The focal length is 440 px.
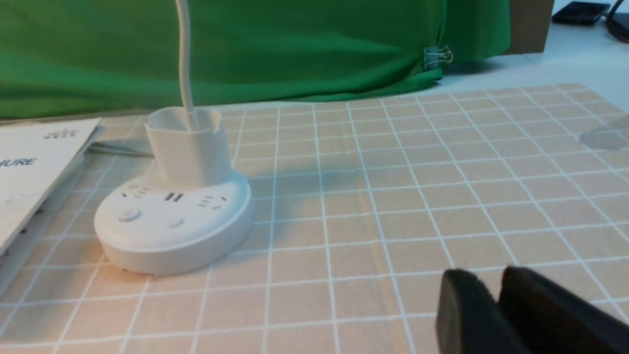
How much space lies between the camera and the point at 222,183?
40.4cm

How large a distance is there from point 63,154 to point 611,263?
50.9 cm

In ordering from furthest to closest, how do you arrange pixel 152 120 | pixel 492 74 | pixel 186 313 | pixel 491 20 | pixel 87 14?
1. pixel 492 74
2. pixel 491 20
3. pixel 87 14
4. pixel 152 120
5. pixel 186 313

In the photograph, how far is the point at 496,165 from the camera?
47.2 cm

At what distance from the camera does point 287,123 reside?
581 mm

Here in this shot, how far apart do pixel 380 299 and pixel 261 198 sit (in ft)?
0.56

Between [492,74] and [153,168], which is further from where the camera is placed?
[492,74]

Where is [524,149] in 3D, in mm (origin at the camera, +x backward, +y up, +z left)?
(-494, 39, -221)

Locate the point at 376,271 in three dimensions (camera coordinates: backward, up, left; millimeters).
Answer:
(-350, -68, -41)

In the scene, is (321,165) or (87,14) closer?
(321,165)

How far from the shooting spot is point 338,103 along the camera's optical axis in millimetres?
630

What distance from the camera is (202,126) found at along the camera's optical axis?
1.327ft

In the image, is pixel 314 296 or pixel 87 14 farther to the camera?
pixel 87 14

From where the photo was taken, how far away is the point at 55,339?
12.24 inches

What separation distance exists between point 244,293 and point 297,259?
52 millimetres

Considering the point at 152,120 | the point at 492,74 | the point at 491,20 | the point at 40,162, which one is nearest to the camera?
the point at 152,120

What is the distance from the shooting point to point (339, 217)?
41.1 centimetres

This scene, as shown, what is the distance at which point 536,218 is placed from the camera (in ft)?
1.30

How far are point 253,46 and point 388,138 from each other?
23.2 cm

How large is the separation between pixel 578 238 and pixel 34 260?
0.46 metres

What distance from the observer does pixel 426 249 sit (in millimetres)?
369

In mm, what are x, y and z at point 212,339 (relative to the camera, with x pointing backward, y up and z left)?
(-305, -105, 76)

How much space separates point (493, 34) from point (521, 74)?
81 mm
